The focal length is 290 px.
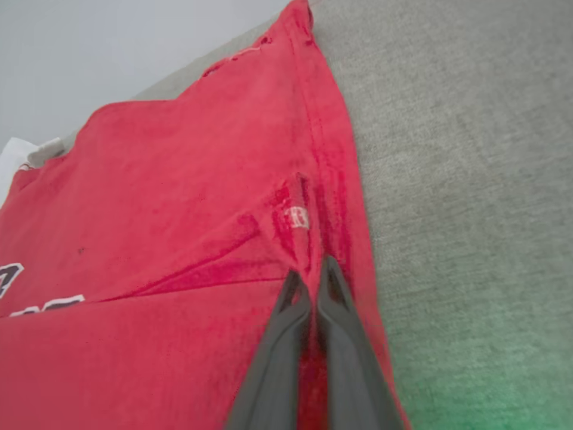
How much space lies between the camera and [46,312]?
0.159m

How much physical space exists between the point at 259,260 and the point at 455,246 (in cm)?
6.8

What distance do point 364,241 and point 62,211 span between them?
0.201 meters

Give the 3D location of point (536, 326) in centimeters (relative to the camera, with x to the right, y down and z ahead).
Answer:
(6.7, 3.0, 7.3)

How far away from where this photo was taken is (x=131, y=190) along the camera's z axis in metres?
0.173

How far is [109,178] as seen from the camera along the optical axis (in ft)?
0.613

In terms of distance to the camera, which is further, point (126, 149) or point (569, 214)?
point (126, 149)

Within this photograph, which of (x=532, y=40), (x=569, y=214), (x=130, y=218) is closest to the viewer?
(x=569, y=214)

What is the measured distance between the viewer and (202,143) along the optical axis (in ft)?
0.533

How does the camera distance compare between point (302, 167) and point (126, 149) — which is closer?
point (302, 167)

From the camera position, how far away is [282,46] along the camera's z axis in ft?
0.531

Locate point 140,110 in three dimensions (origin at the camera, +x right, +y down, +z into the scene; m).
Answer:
(-0.099, -0.071, 0.207)

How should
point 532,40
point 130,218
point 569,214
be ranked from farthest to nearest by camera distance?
point 130,218 → point 532,40 → point 569,214

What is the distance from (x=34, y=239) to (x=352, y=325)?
0.754ft

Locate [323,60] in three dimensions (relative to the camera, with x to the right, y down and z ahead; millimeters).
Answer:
(20, -83, 156)

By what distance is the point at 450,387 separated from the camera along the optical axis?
77mm

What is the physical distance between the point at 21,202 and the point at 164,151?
148 mm

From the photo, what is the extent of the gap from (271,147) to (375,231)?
0.190 ft

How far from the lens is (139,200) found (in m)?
0.165

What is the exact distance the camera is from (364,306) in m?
0.093

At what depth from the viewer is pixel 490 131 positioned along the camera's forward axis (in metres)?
0.103

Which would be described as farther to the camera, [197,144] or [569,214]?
[197,144]

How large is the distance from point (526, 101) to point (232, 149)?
0.405ft
